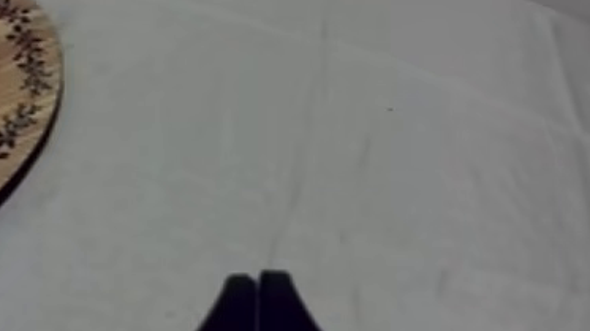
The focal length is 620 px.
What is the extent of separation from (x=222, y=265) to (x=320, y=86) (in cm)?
16.5

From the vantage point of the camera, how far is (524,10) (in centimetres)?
58.7

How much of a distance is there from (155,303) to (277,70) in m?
0.20

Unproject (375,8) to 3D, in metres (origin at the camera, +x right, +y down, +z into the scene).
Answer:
(0.069, -0.134, 0.514)

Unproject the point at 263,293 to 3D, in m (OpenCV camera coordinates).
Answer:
(-0.006, 0.023, 0.108)

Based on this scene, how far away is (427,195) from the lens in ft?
1.24

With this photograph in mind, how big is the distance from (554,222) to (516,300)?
0.265ft

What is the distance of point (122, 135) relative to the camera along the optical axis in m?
0.35

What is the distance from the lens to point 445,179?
0.39m

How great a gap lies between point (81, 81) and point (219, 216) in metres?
0.13

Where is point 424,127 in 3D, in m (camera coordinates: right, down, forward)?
(0.090, -0.026, 0.422)

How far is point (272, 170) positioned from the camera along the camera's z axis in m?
0.36

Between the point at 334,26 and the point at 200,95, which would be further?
the point at 334,26

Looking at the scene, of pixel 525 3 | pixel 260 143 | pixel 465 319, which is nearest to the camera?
pixel 465 319

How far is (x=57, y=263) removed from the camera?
0.28 meters

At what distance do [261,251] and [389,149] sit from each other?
0.12m

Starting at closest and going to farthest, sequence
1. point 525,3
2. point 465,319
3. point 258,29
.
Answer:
1. point 465,319
2. point 258,29
3. point 525,3

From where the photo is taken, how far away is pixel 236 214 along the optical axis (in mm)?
333

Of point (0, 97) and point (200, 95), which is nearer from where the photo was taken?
point (0, 97)

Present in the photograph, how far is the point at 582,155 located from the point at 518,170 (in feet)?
0.25

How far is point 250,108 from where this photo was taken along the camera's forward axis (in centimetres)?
39.2

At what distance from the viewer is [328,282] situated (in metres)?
0.32
